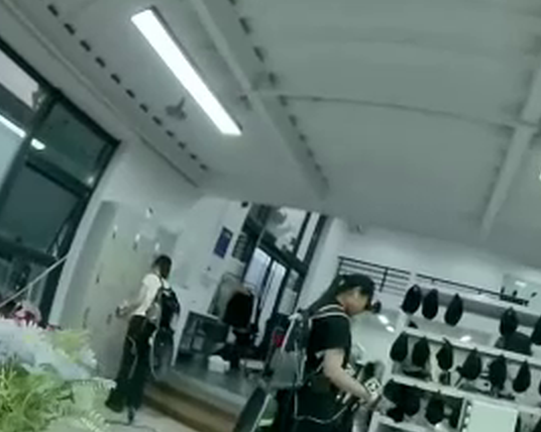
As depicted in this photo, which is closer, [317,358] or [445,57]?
[317,358]

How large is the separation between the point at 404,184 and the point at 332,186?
3.111 ft

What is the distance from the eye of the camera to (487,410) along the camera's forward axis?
3.348 feet

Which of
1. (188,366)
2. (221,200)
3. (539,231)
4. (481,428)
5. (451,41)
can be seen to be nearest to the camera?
(481,428)

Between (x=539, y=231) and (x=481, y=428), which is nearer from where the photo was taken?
(x=481, y=428)

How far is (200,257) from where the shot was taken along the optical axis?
4880 millimetres

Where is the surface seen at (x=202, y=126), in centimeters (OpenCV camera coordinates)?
(-76.1, -98.3, 373.8)

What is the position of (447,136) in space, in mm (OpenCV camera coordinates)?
(1294, -708, 2200)

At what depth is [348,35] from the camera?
1945mm

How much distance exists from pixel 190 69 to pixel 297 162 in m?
1.336

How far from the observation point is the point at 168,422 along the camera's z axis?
266.8 centimetres

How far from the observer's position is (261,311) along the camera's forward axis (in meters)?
5.587

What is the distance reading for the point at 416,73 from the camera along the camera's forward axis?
190.7cm

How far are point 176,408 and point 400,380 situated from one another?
2.289m

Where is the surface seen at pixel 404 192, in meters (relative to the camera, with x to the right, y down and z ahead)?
(1.391, -0.308, 3.177)

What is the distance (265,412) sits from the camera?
4.380 ft

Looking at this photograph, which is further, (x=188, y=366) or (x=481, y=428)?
(x=188, y=366)

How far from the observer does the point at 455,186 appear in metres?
2.652

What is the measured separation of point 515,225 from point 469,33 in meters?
2.198

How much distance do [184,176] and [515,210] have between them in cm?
409.3

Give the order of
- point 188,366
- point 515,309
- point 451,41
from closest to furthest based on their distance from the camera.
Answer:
point 451,41 < point 515,309 < point 188,366

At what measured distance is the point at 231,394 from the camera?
3.174 metres

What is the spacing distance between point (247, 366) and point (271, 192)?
9.268 feet
